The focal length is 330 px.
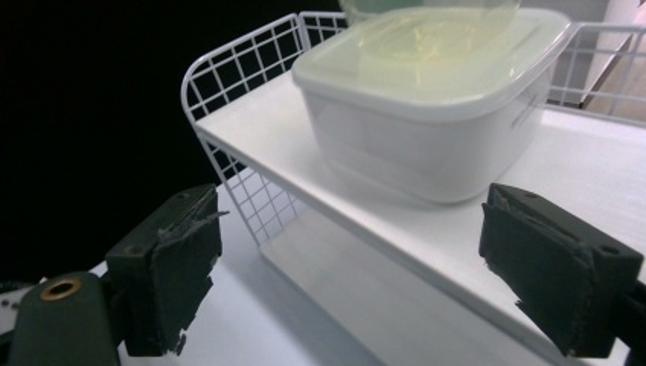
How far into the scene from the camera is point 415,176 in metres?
0.163

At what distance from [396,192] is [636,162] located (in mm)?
121

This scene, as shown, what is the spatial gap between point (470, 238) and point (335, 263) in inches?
9.82

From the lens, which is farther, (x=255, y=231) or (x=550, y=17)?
(x=255, y=231)

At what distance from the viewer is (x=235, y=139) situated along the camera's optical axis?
0.274 m

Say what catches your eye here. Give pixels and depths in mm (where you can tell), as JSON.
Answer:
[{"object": "white wire rack", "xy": [229, 69]}, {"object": "white lidded container", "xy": [434, 98], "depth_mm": 131}]

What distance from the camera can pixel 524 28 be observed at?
166 mm

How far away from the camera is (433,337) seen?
0.989ft

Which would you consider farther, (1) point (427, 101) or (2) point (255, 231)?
(2) point (255, 231)

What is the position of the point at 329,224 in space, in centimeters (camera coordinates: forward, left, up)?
(43.4, -1.0, -5.5)

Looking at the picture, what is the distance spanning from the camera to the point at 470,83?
135 millimetres

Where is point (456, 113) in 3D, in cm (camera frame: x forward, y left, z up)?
(12.7, -5.1, 2.7)

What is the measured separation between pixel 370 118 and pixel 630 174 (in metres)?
0.132

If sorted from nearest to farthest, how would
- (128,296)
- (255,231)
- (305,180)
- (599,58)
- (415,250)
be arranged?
(128,296)
(415,250)
(305,180)
(255,231)
(599,58)

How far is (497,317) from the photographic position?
12.9cm

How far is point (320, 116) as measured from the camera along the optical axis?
18.9 cm

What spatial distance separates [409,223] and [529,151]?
86 millimetres

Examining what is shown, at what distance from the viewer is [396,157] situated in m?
0.163
